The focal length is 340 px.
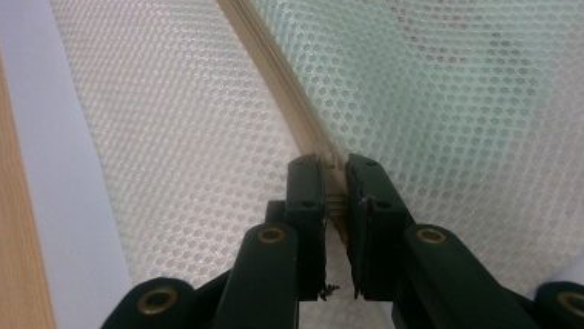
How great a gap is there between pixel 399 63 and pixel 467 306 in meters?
0.112

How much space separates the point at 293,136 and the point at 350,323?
0.059m

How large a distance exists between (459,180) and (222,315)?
10.3 cm

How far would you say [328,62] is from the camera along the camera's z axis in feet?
0.448

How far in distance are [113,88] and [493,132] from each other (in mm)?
167

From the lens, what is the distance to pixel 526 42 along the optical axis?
0.132 meters

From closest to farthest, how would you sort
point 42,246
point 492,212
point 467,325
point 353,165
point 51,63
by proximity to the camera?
point 467,325
point 353,165
point 492,212
point 42,246
point 51,63

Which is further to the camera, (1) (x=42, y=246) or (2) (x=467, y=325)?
(1) (x=42, y=246)

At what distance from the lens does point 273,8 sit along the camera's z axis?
5.55 inches

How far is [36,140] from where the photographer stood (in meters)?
0.163

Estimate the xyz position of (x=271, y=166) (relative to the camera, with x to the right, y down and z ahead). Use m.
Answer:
(-0.007, 0.001, 0.112)

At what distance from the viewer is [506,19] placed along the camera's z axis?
13.6 cm

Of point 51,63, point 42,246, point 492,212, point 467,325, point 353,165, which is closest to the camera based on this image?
point 467,325

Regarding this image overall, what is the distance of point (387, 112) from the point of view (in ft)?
0.431

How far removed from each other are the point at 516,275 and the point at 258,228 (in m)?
0.080

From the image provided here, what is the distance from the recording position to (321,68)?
12.9 centimetres

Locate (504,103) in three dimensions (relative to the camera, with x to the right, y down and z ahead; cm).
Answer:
(8.2, -2.3, 12.6)

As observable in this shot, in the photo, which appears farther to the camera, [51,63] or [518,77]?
[51,63]

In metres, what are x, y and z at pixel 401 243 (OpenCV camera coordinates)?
(0.024, 0.017, 0.072)

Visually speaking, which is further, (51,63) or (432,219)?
(51,63)

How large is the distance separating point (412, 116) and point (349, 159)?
4.9cm

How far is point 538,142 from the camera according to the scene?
122mm

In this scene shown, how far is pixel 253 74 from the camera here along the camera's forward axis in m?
0.132
